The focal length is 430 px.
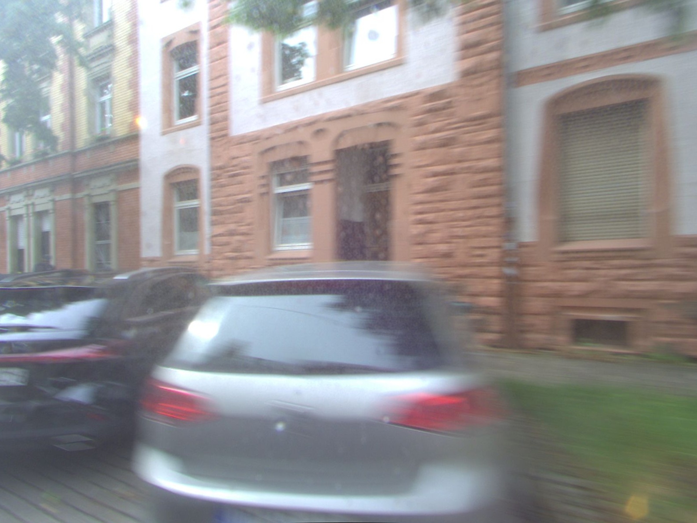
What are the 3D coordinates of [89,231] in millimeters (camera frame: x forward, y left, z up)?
(13630, 8313, 913)

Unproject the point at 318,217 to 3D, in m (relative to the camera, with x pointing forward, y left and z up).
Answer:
(8.79, 0.62, 0.86)

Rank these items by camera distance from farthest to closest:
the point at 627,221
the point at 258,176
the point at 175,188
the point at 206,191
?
1. the point at 175,188
2. the point at 206,191
3. the point at 258,176
4. the point at 627,221

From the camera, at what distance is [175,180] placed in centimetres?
1157

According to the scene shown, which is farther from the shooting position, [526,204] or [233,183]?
[233,183]

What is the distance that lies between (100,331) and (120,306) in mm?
329

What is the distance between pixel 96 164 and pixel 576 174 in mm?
13546

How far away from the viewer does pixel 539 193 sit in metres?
6.81

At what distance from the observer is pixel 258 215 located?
9.64 m

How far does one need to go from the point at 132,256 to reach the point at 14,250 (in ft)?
24.6

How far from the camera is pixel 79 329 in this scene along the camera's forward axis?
9.85 ft

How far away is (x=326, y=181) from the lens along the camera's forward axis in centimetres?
872

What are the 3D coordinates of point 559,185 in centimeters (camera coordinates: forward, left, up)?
(685, -335, 115)

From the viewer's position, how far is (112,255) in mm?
12903

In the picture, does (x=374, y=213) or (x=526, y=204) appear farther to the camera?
(x=374, y=213)

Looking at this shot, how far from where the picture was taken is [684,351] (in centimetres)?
583

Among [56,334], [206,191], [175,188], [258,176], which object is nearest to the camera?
[56,334]

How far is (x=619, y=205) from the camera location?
643 centimetres

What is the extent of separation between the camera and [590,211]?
6639mm

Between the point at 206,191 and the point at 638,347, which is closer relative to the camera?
the point at 638,347

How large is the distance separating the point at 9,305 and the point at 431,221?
19.4 ft

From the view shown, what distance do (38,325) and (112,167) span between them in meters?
11.6

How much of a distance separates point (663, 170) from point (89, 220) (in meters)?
14.8
